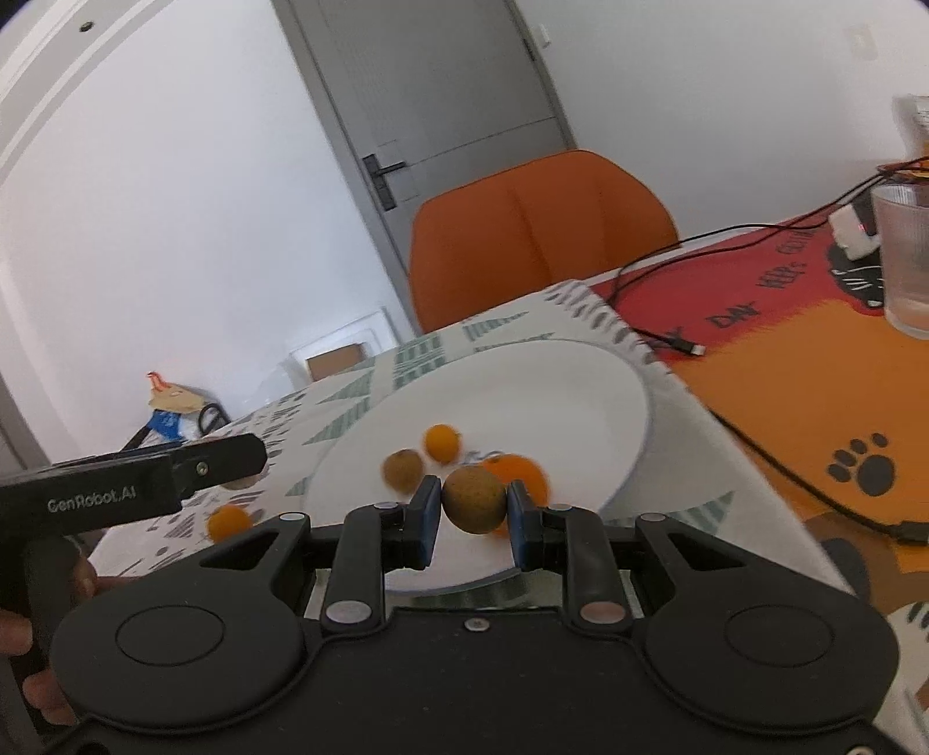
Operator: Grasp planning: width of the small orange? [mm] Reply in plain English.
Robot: The small orange is approximately 25mm in width.
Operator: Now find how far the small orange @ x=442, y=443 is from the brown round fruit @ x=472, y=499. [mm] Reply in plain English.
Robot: Taking depth into account, the brown round fruit and the small orange are 146mm apart.
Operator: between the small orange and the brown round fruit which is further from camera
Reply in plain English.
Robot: Out of the small orange and the brown round fruit, the one further from the camera is the small orange.
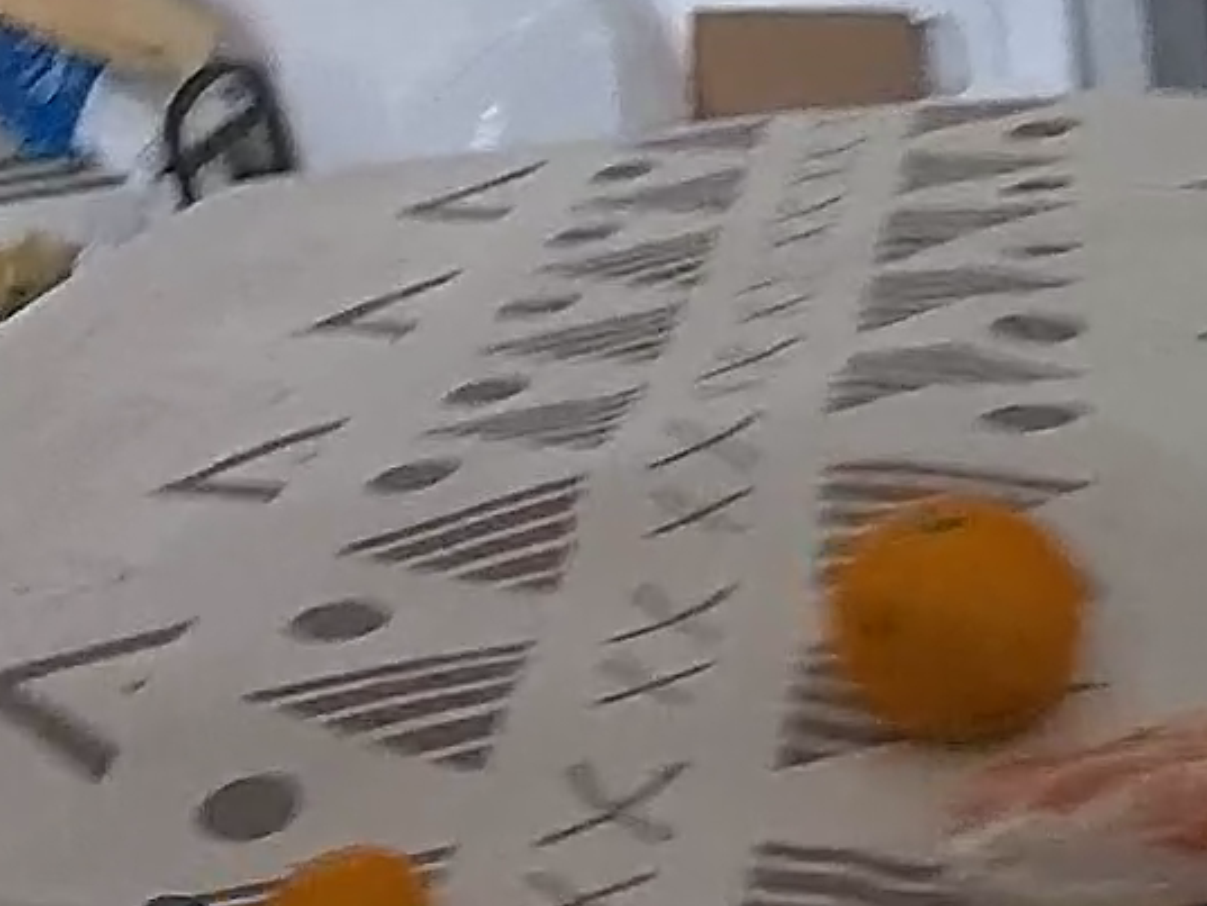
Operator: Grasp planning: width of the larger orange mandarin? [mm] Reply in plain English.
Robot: The larger orange mandarin is approximately 39mm in width.
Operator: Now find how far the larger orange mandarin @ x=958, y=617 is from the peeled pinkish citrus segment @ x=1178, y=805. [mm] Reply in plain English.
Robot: Taking depth into account, the peeled pinkish citrus segment and the larger orange mandarin are 47mm apart.
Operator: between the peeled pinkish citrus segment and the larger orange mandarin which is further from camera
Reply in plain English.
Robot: Out of the peeled pinkish citrus segment and the larger orange mandarin, the one further from the camera is the larger orange mandarin.
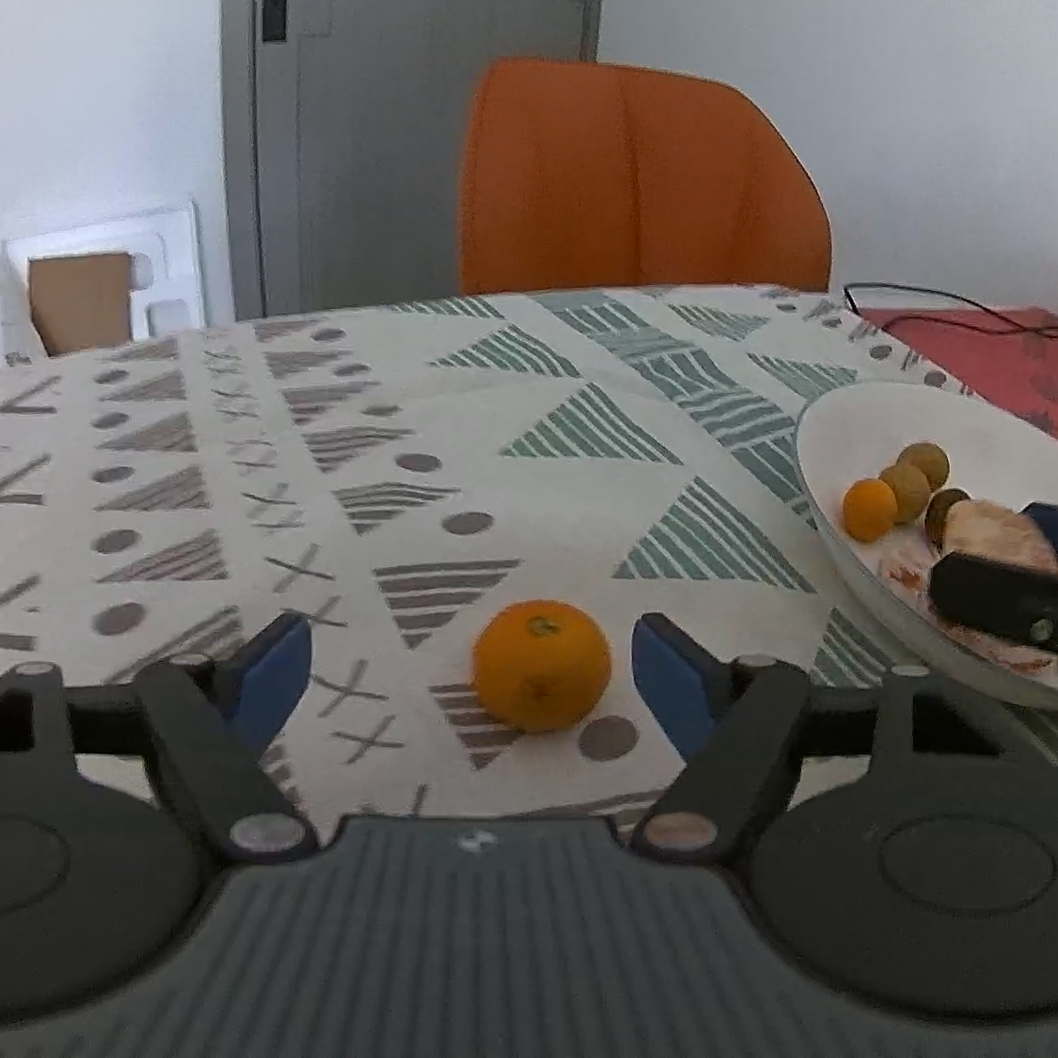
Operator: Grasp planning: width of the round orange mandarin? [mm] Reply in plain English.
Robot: The round orange mandarin is approximately 39mm in width.
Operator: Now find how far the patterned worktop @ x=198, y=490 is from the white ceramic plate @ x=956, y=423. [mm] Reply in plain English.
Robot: Taking depth into account, the white ceramic plate and the patterned worktop are 357mm apart.
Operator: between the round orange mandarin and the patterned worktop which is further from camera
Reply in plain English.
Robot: Out of the round orange mandarin and the patterned worktop, the one further from the camera is the patterned worktop.
